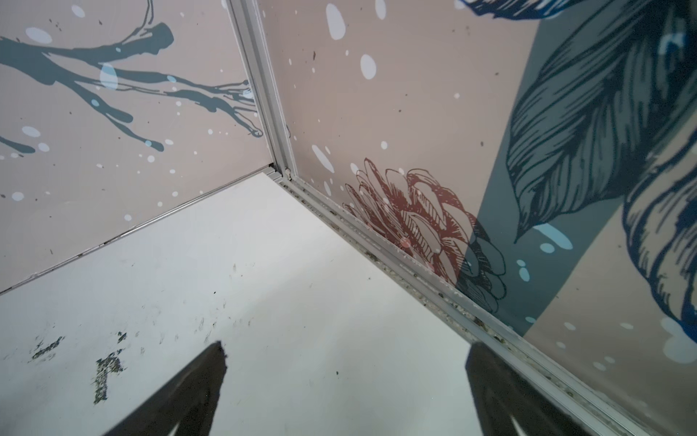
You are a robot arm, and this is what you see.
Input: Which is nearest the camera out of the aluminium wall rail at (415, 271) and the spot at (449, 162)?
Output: the spot at (449, 162)
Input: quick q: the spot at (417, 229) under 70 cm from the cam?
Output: yes
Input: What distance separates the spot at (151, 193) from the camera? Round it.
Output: 44 cm
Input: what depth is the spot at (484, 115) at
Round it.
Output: 20 cm
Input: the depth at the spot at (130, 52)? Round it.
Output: 35 cm
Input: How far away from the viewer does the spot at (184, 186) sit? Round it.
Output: 47 cm
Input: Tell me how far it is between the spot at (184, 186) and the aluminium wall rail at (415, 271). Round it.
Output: 44 cm
